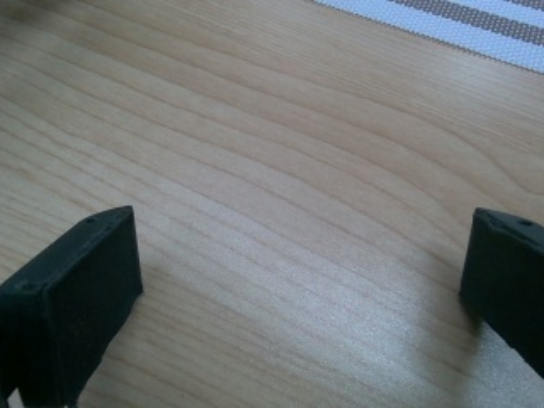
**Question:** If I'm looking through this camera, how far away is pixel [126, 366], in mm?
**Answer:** That's 96 mm.

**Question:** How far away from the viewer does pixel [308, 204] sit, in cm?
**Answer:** Close to 11.6 cm.

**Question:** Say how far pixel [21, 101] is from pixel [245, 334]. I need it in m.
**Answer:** approx 0.117 m

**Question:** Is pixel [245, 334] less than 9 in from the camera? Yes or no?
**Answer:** yes

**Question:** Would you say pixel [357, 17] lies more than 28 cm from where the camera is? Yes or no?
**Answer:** no

